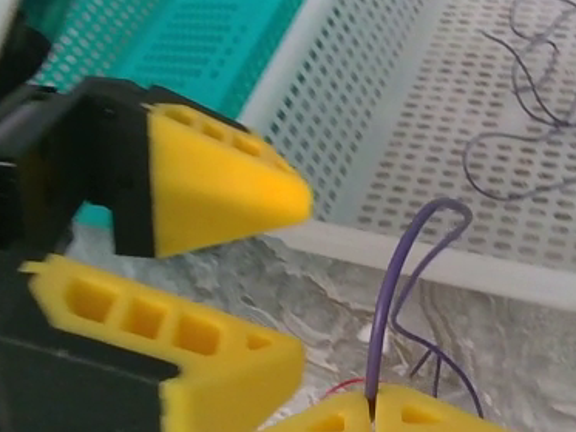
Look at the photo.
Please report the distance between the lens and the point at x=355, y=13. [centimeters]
42.6 centimeters
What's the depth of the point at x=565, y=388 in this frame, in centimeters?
31.4 centimeters
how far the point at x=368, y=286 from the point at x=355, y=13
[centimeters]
19.5 centimeters
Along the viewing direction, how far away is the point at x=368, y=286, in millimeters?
391 millimeters
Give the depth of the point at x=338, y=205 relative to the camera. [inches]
16.5 inches
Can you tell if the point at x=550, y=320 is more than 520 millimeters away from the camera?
No
